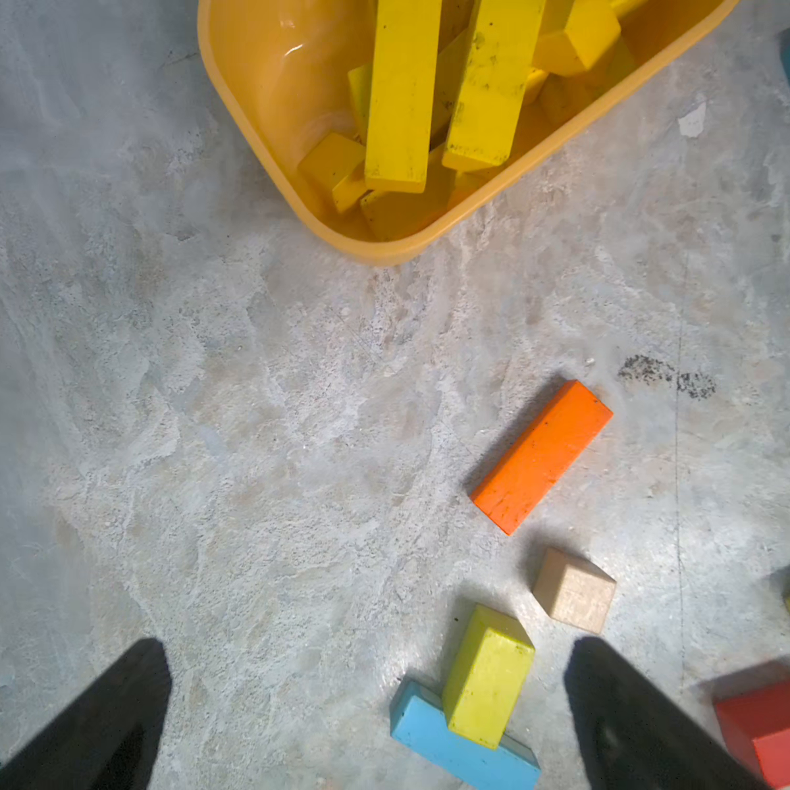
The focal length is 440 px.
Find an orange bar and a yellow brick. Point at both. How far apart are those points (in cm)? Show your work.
Orange bar: at (574, 418), depth: about 25.0 cm
Yellow brick: at (407, 26), depth: about 20.5 cm
Difference across the image: about 19.8 cm
Depth difference = 25.0 - 20.5 = 4.5 cm
Straight-line distance = sqrt(difference across the image^2 + depth difference^2) = sqrt(19.8^2 + 4.5^2) = 20.3 cm
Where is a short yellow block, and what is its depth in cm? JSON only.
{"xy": [495, 654], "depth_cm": 23.9}
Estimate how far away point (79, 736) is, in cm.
6.7
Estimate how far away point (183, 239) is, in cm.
27.4
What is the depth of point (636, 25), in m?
0.249
